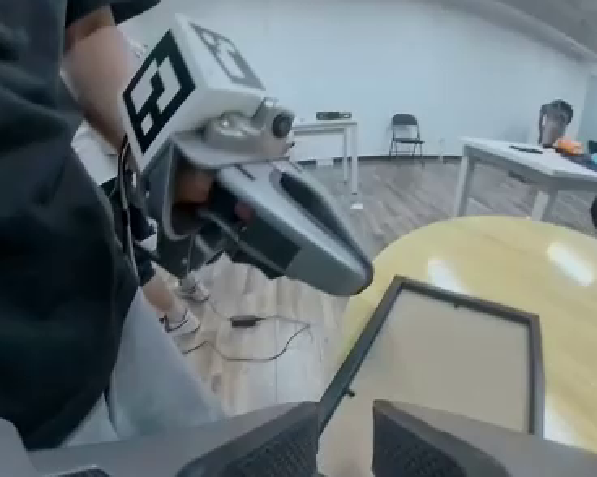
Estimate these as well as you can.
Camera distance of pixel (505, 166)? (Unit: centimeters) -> About 79.7 centimeters from the camera.
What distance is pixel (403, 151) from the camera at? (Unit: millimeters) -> 4115 millimeters, roughly.
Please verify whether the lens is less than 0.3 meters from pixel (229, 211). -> yes
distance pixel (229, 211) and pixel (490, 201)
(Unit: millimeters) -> About 3071 millimeters, straight-line.
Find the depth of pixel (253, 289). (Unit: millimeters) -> It's 1477 millimeters away.
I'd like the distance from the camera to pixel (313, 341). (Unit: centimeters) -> Looks like 107.2 centimeters.
